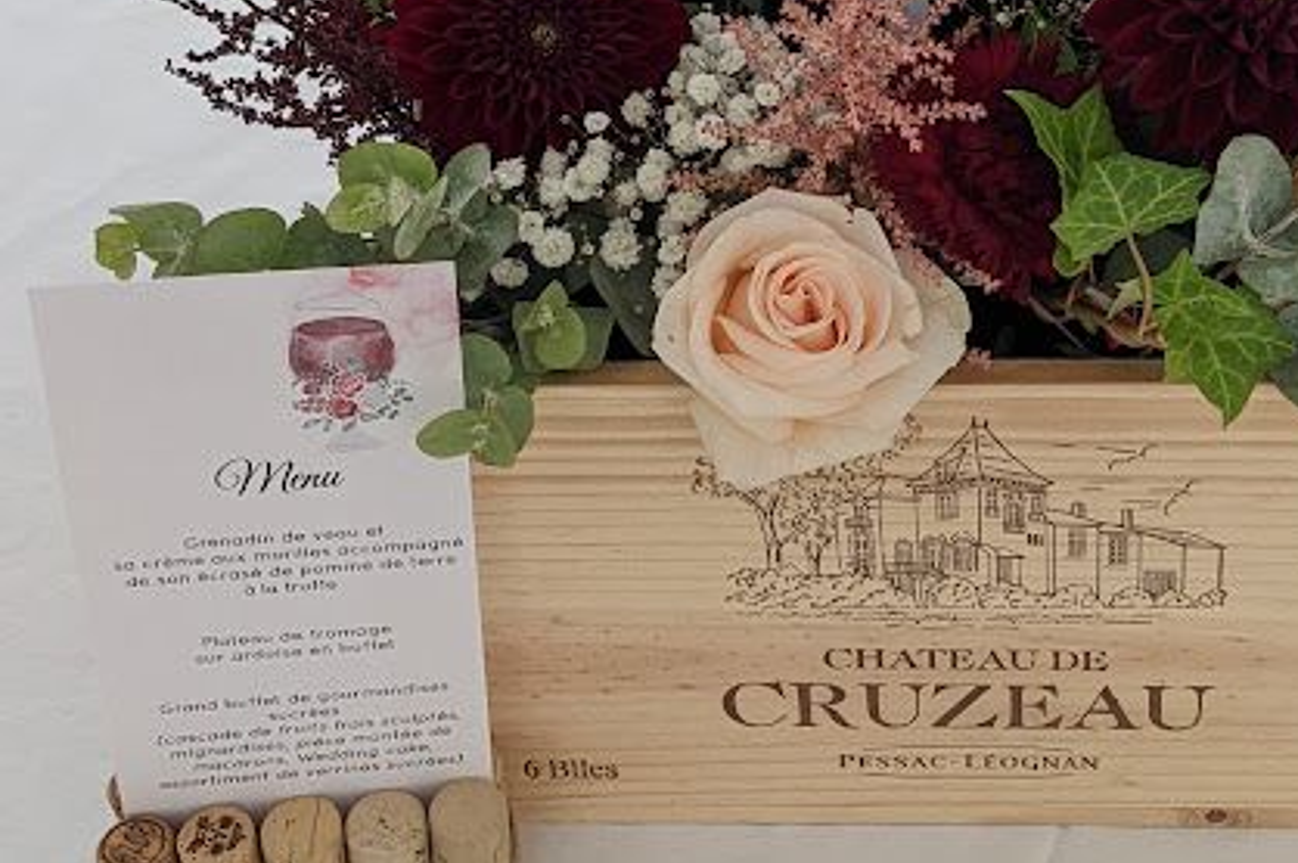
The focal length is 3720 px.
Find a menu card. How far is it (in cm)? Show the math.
Pixel: (271, 532)
Edge pixels: (222, 277), (327, 793)
Apparent span = sqrt((327 - 222)**2 + (793 - 277)**2) = 527 px
Physical span ~ 13.7 cm
Depth = focal length * physical span / apparent span = 3720 * 13.7 / 527 = 96.7 cm
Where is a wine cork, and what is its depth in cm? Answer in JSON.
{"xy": [470, 855], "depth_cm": 98.6}
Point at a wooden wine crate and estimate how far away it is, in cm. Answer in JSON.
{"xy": [1054, 606], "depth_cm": 99.0}
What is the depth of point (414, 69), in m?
0.960
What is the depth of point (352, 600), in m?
0.976
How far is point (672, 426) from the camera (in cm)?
96.0
